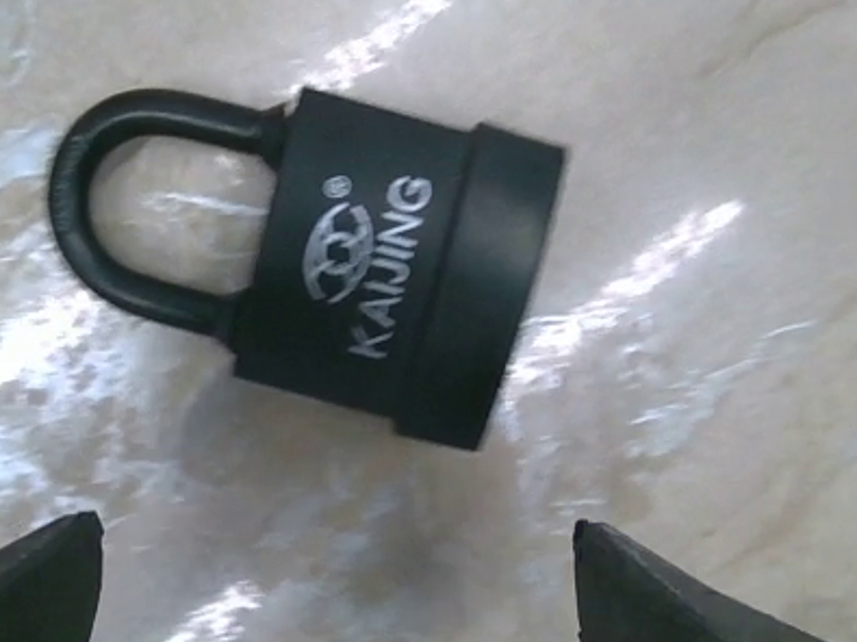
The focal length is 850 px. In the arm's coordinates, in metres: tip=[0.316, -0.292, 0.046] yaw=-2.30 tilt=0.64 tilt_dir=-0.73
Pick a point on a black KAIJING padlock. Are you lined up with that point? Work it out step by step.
Black KAIJING padlock: pixel (402, 246)
Going straight down, the gripper lands at: (339, 479)
Error right in the picture ≈ 0.011 m
Error up in the picture ≈ 0.050 m
Picture right, in the arm's axes = (cos(yaw), sin(yaw)) = (cos(-2.30), sin(-2.30)) = (-0.666, -0.746)
Picture up, in the arm's axes = (-sin(yaw), cos(yaw)) = (0.746, -0.666)
Move = error right × picture right + error up × picture up = 0.011 × (-0.666, -0.746) + 0.050 × (0.746, -0.666) = (0.030, -0.042) m
Goal = tip + move = (0.316, -0.292) + (0.030, -0.042) = (0.346, -0.334) m
Length of the move = √(0.030² + (-0.042)²) = 0.052 m
Lined up (within 0.02 m)? 0.052 ≥ 0.02, so no
